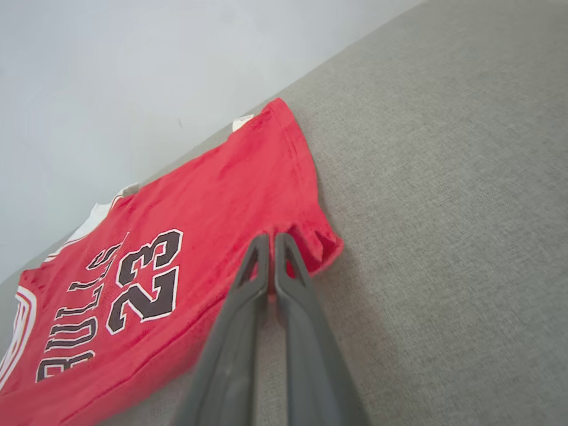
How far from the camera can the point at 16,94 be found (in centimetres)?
51.6

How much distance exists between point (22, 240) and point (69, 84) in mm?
444

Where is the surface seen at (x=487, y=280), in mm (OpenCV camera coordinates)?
(104, 34, 143)

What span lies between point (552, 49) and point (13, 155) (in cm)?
83.8

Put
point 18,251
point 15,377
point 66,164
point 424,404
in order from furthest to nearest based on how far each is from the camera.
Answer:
point 18,251 → point 66,164 → point 15,377 → point 424,404

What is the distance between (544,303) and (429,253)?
5.6 centimetres

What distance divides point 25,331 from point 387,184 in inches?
16.45

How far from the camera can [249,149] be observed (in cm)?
31.8

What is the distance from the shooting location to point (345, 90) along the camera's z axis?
0.317 m

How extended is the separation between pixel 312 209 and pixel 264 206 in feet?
0.160

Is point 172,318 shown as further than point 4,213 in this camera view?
No

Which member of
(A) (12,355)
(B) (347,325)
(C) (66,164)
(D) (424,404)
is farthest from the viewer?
(C) (66,164)

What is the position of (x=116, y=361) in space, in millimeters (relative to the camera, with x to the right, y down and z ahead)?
(-130, 115, 211)

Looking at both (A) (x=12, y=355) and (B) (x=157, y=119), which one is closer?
(A) (x=12, y=355)

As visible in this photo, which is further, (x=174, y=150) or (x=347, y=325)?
(x=174, y=150)

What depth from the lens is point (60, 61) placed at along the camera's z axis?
498mm

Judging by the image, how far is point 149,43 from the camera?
1.660ft

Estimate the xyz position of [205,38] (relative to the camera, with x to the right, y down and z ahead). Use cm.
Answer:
(-13.6, -30.2, 51.5)

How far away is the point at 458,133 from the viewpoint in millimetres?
207

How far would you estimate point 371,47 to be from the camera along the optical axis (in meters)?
0.364

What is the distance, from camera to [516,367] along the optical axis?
118 mm

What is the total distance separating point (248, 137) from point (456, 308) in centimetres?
26.1

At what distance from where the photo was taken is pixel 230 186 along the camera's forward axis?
0.292 meters
